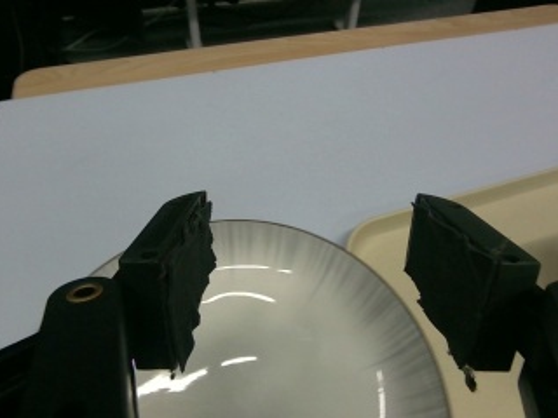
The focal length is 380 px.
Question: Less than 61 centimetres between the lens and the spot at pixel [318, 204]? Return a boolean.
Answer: True

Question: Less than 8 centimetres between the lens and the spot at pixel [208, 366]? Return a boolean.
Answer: False

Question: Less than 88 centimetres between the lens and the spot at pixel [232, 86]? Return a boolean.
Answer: True

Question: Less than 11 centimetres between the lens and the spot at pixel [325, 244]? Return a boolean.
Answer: False

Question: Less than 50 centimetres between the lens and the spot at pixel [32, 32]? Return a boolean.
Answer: False

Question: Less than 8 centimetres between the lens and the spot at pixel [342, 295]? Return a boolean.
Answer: False

